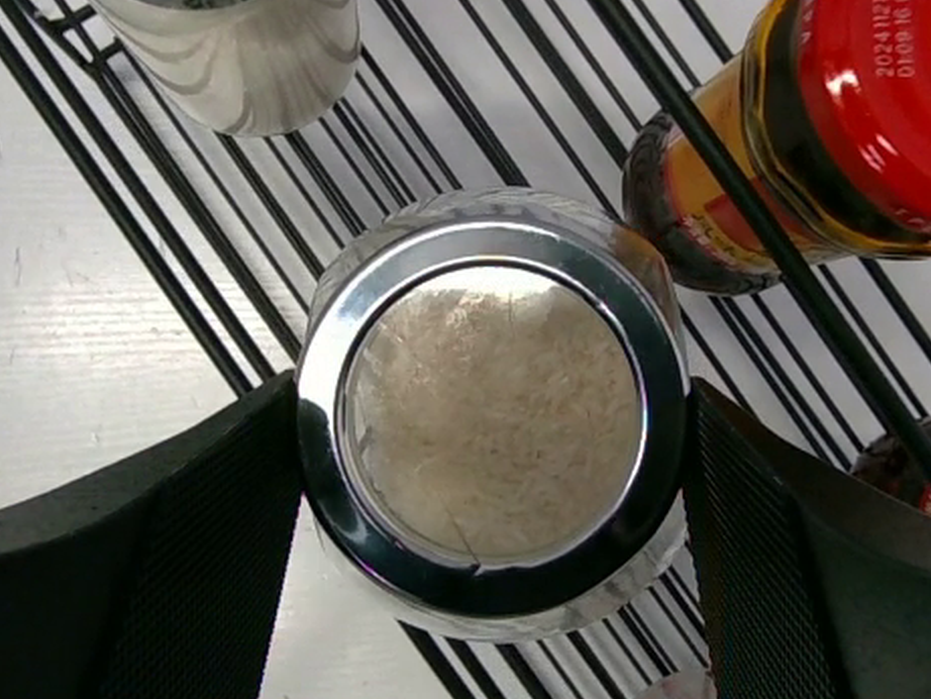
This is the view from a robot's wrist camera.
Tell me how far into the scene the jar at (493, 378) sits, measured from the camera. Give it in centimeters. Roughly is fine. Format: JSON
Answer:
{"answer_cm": 13}
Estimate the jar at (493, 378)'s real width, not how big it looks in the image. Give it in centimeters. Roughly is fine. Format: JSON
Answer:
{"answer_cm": 6}
